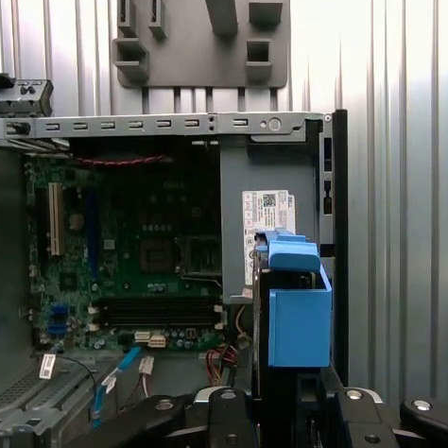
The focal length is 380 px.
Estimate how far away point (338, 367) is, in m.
0.299
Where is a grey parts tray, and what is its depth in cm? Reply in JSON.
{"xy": [180, 41], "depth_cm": 45.0}
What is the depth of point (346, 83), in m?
0.458
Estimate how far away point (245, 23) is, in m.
0.449
